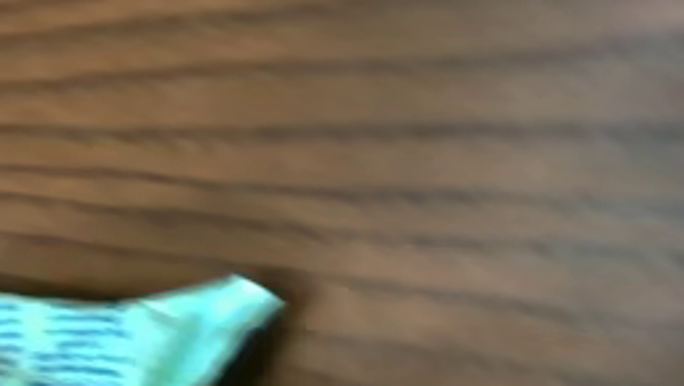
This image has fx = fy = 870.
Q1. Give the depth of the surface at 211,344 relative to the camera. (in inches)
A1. 5.3 in

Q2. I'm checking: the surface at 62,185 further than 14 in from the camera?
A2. No

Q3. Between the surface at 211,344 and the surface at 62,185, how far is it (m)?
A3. 0.052 m

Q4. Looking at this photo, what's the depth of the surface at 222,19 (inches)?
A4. 5.7 in

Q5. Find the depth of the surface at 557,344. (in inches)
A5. 4.8 in

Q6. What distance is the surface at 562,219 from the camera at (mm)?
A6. 121 mm

